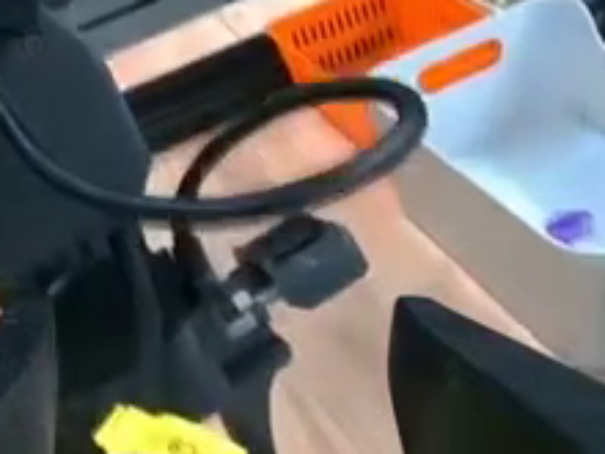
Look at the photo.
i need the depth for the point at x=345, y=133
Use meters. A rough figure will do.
0.60 m
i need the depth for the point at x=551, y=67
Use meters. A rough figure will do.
0.55 m
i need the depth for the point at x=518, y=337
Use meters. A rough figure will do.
0.45 m
